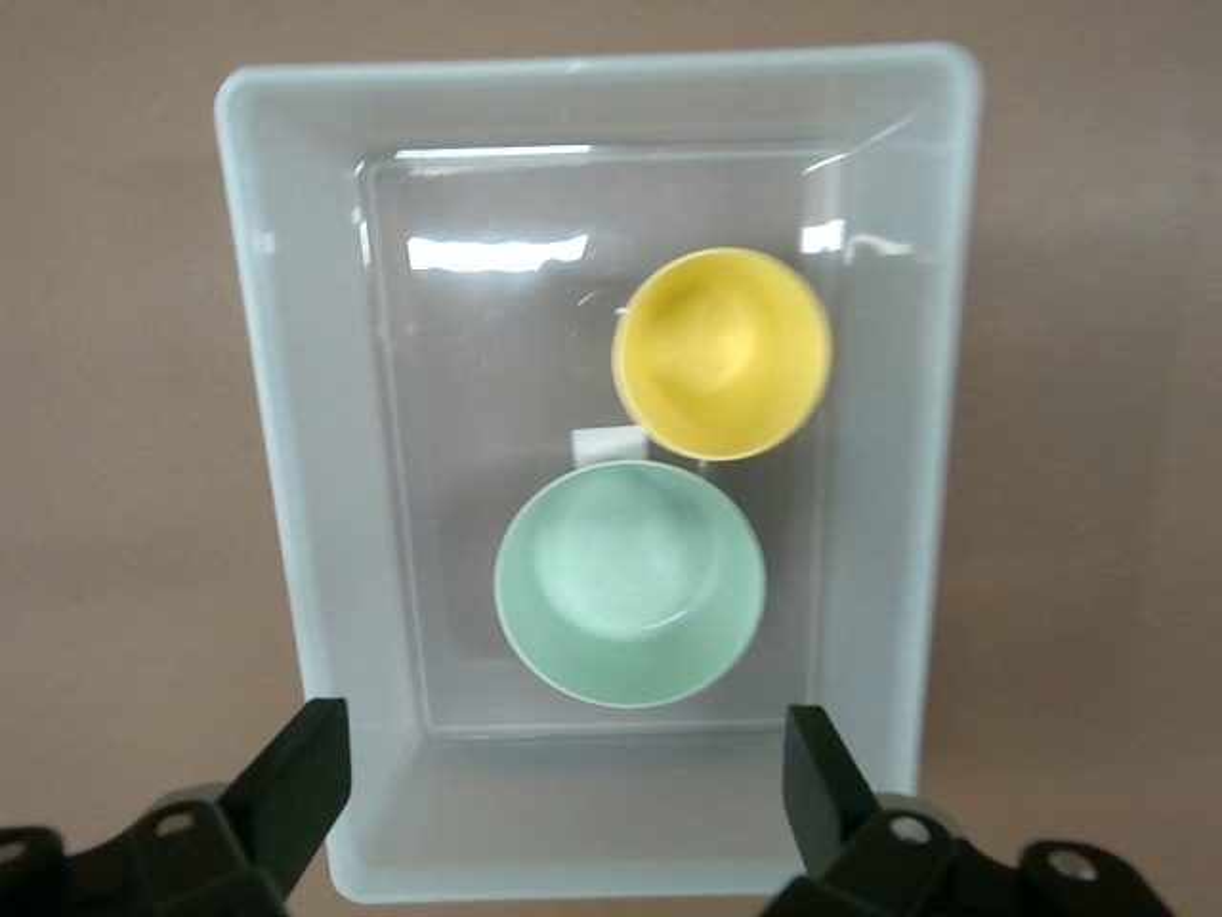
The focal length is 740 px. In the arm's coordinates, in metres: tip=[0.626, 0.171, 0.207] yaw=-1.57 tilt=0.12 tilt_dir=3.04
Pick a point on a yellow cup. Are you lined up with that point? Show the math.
Yellow cup: at (722, 339)
Going straight down, the gripper lands at: (601, 501)
Gap right in the picture: about 0.059 m
Gap up in the picture: about 0.080 m
Picture right, in the arm's axes = (cos(yaw), sin(yaw)) = (cos(-1.57), sin(-1.57)) = (0.001, -1.000)
Picture up, in the arm's axes = (-sin(yaw), cos(yaw)) = (1.000, 0.001)
Move = gap right * picture right + gap up * picture up = 0.059 * (0.001, -1.000) + 0.080 * (1.000, 0.001) = (0.080, -0.059) m
New position = tip + move = (0.626, 0.171) + (0.080, -0.059) = (0.706, 0.112) m
Distance to move = sqrt(0.080^2 + (-0.059)^2) = 0.099 m
Lined up (within 0.02 m)? 0.099 >= 0.02, so no
